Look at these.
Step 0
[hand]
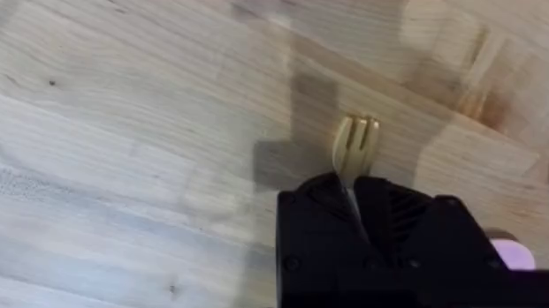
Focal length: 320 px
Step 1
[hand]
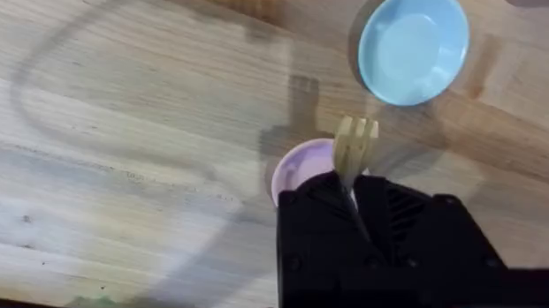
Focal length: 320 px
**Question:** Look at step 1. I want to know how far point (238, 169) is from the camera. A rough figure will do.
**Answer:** ~26 cm

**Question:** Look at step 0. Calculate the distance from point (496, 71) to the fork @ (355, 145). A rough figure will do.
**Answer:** ~9 cm

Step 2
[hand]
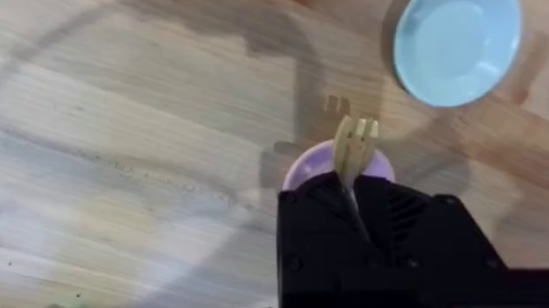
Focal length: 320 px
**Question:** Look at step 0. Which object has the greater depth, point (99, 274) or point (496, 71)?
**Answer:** point (99, 274)

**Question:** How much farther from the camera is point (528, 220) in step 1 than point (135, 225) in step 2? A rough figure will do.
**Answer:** 7 cm

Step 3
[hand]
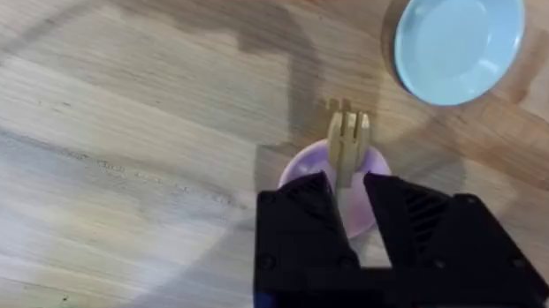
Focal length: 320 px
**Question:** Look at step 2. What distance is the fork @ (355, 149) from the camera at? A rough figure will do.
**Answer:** ~21 cm

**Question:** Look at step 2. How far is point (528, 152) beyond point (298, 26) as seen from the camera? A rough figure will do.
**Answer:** ~4 cm

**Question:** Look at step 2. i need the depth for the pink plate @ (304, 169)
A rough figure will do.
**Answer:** ~22 cm

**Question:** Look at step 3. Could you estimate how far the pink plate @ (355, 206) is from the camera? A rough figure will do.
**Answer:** ~23 cm

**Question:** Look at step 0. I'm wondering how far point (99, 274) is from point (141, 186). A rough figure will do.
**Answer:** ~8 cm

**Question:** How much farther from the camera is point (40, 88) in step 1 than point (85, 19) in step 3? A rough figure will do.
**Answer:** 5 cm

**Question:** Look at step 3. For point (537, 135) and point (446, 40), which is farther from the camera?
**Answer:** point (537, 135)

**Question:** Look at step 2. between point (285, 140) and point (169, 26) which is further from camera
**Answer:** point (285, 140)

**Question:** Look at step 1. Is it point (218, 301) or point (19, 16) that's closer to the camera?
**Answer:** point (19, 16)

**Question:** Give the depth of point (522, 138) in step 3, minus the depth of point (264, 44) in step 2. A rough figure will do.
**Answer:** 4 cm

